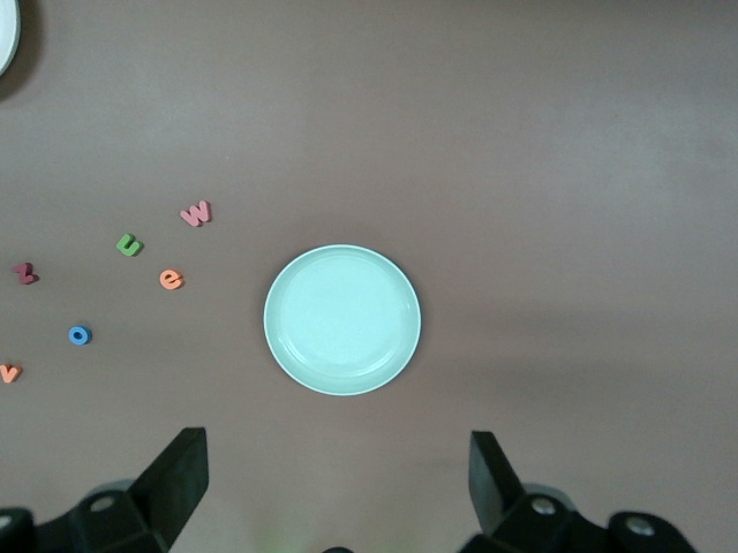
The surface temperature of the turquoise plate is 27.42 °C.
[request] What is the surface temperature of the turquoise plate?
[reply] The turquoise plate's surface temperature is 27.42 °C.
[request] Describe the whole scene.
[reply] A round, pale turquoise plate sits near the middle of a plain grey-brown surface, with several small colourful letters scattered to its left. Part of another pale round object shows in the top left corner. Two black gripper fingers reach in from the bottom edge.
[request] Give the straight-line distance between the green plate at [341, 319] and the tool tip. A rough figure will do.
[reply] 0.42 m
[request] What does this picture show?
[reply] It shows a turquoise plate and some small colourful letters on a grey-brown surface, with black gripper fingers at the bottom.
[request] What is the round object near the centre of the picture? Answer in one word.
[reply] Plate
